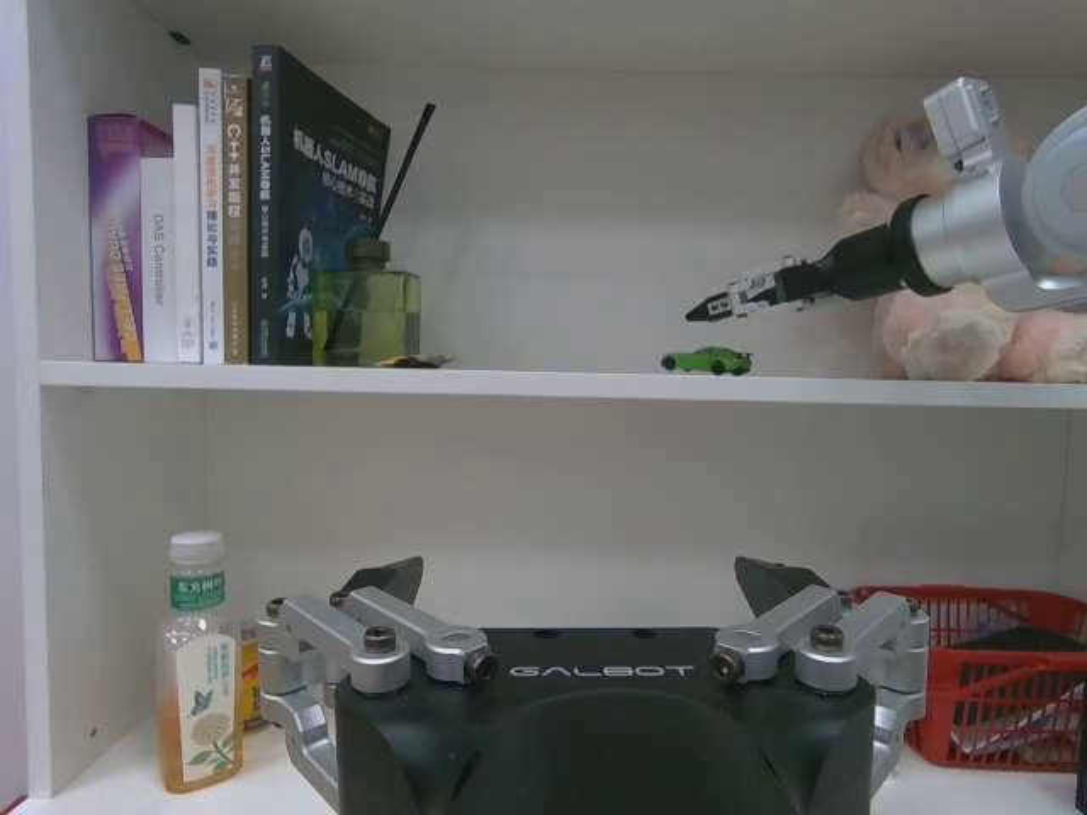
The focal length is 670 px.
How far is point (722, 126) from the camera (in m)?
0.719
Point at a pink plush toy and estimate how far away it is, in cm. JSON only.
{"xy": [953, 335], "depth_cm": 51.3}
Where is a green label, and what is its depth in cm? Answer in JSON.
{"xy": [191, 593], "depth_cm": 54.0}
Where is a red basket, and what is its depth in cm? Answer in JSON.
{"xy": [1006, 708], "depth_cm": 58.3}
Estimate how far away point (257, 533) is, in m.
0.757
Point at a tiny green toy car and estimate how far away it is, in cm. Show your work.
Position in the image: (719, 360)
Edges: (661, 360), (749, 360)
Apparent size = 749 - 661 = 88 px
Physical size ≈ 7.9 cm
Depth = focal length * physical size / apparent size = 670 * 7.9 / 88 = 60.1 cm
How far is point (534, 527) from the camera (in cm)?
75.3
